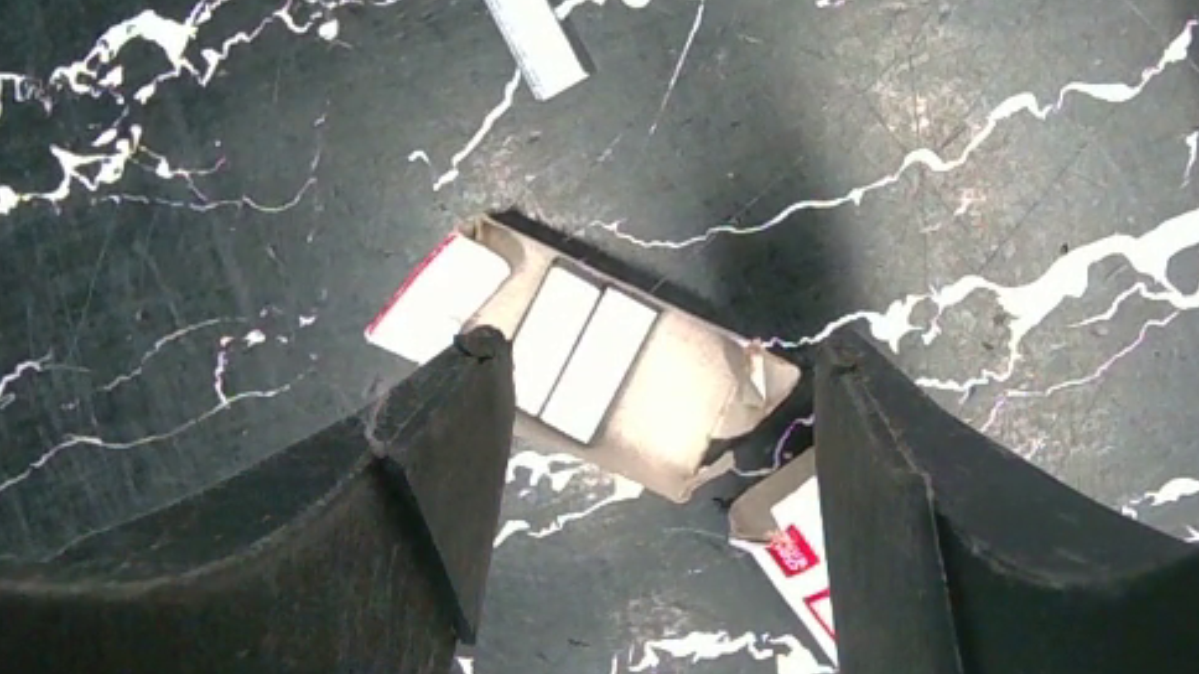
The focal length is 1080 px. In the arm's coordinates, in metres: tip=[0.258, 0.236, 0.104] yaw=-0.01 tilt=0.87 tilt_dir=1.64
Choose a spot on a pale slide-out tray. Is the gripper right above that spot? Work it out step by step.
Pale slide-out tray: pixel (699, 412)
Going straight down, the gripper lands at: (712, 299)
Offset right in the image: about -0.003 m
Offset up in the image: about -0.024 m
Image right, in the arm's axes = (cos(yaw), sin(yaw)) = (cos(-0.01), sin(-0.01)) = (1.000, -0.010)
Image up, in the arm's axes = (-sin(yaw), cos(yaw)) = (0.010, 1.000)
Move = offset right * image right + offset up * image up = -0.003 * (1.000, -0.010) + (-0.024) * (0.010, 1.000) = (-0.003, -0.024) m
Target = tip + move = (0.258, 0.236) + (-0.003, -0.024) = (0.255, 0.212) m
Distance to move = sqrt((-0.003)^2 + (-0.024)^2) = 0.024 m
Lined up (within 0.02 m)? 0.024 >= 0.02, so no
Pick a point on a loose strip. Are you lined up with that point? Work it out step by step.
Loose strip: pixel (533, 26)
Going straight down, the gripper lands at: (712, 299)
Offset right in the image: about -0.039 m
Offset up in the image: about 0.062 m
Image right, in the arm's axes = (cos(yaw), sin(yaw)) = (cos(-0.01), sin(-0.01)) = (1.000, -0.010)
Image up, in the arm's axes = (-sin(yaw), cos(yaw)) = (0.010, 1.000)
Move = offset right * image right + offset up * image up = -0.039 * (1.000, -0.010) + 0.062 * (0.010, 1.000) = (-0.038, 0.062) m
Target = tip + move = (0.258, 0.236) + (-0.038, 0.062) = (0.220, 0.298) m
Distance to move = sqrt((-0.038)^2 + 0.062^2) = 0.073 m
Lined up (within 0.02 m)? 0.073 >= 0.02, so no
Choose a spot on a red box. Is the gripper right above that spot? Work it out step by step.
Red box: pixel (796, 551)
Going straight down, the gripper lands at: (712, 299)
Offset right in the image: about 0.018 m
Offset up in the image: about -0.049 m
Image right, in the arm's axes = (cos(yaw), sin(yaw)) = (cos(-0.01), sin(-0.01)) = (1.000, -0.010)
Image up, in the arm's axes = (-sin(yaw), cos(yaw)) = (0.010, 1.000)
Move = offset right * image right + offset up * image up = 0.018 * (1.000, -0.010) + (-0.049) * (0.010, 1.000) = (0.018, -0.049) m
Target = tip + move = (0.258, 0.236) + (0.018, -0.049) = (0.276, 0.187) m
Distance to move = sqrt(0.018^2 + (-0.049)^2) = 0.052 m
Lined up (within 0.02 m)? 0.052 >= 0.02, so no
